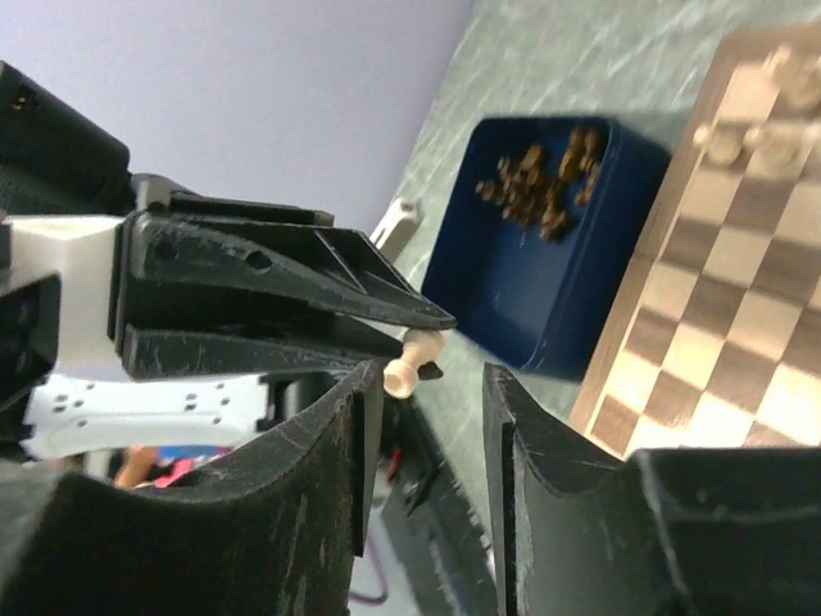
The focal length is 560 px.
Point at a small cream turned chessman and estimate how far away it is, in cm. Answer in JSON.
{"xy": [423, 340], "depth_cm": 22.6}
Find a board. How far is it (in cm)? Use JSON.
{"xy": [794, 336], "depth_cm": 26.6}
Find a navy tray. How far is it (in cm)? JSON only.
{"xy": [526, 289], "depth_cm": 48.4}
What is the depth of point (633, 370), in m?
0.342
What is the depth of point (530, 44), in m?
0.565
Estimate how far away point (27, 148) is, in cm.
23.1
